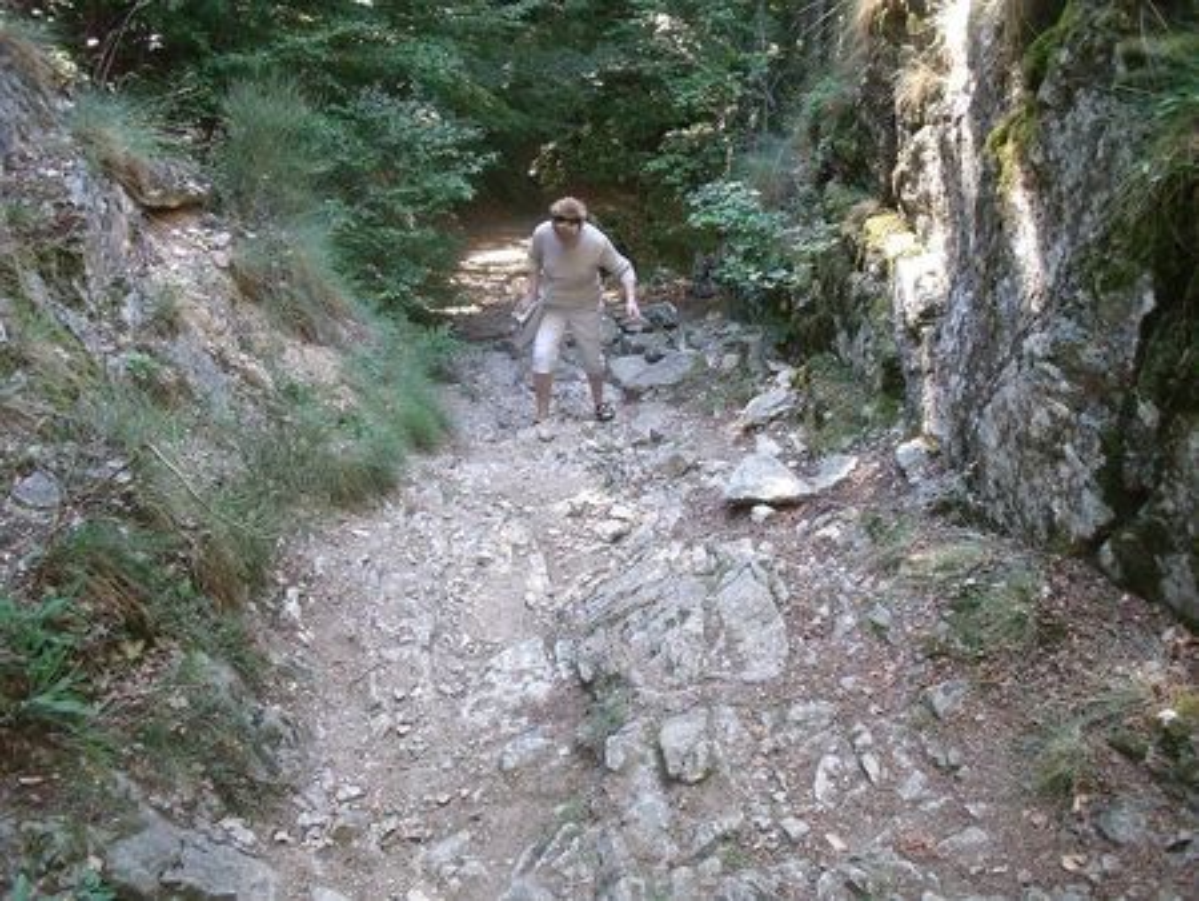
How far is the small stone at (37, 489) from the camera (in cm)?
353.3
